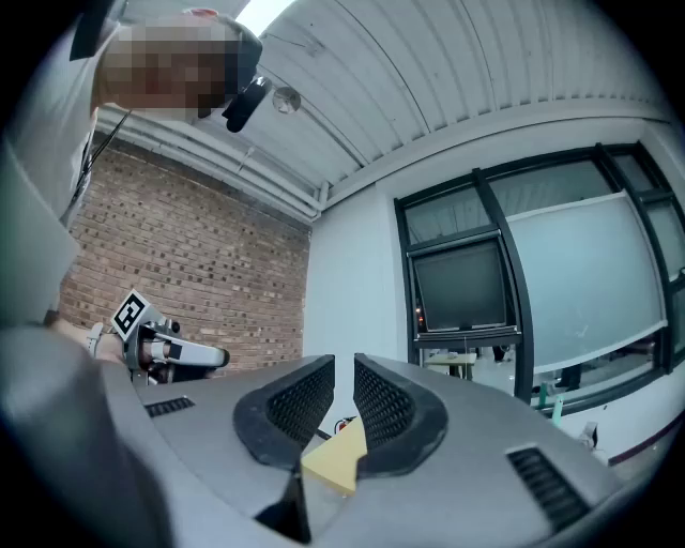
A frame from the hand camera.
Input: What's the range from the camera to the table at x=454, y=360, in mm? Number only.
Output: 1565
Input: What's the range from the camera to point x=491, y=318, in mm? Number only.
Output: 1115
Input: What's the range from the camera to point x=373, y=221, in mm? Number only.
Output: 1530
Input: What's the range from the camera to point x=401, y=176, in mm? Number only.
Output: 1438
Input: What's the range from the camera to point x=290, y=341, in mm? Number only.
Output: 1637
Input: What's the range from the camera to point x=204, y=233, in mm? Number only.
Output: 1160
